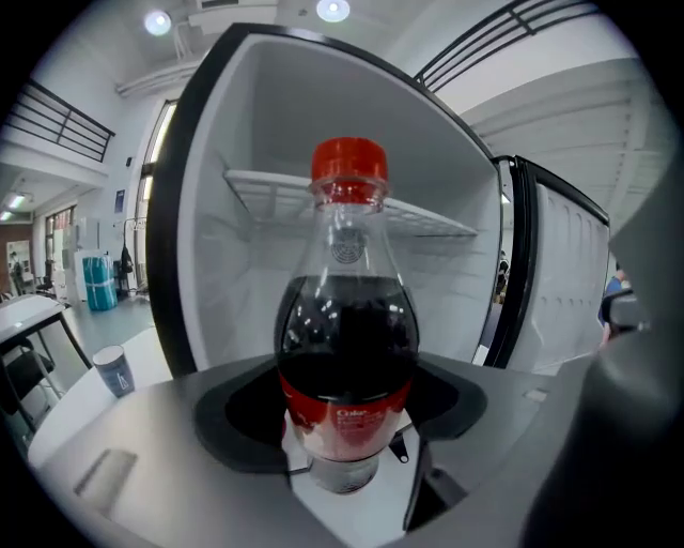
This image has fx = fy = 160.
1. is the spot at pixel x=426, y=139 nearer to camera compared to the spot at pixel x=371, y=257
no
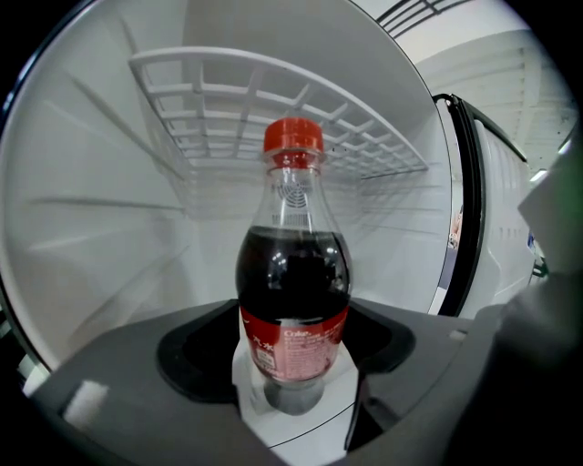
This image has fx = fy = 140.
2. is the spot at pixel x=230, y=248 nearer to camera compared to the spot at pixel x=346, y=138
no
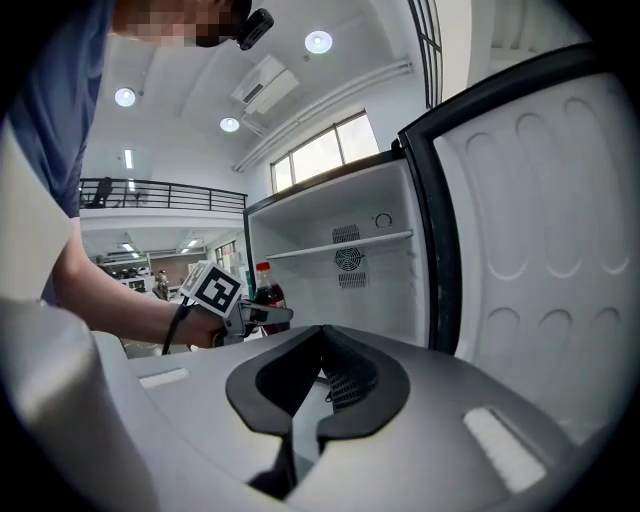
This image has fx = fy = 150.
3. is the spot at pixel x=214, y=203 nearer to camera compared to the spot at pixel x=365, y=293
no
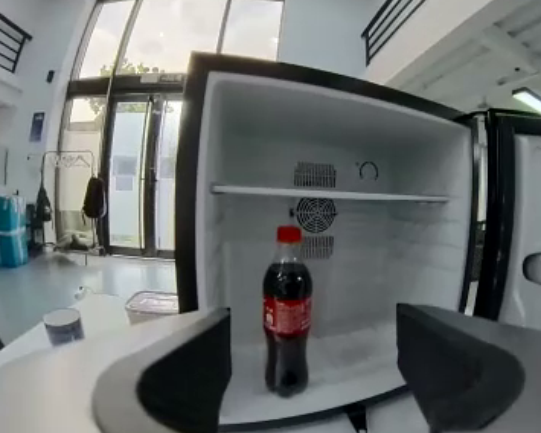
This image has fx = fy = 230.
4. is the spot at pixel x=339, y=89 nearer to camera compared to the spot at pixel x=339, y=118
yes
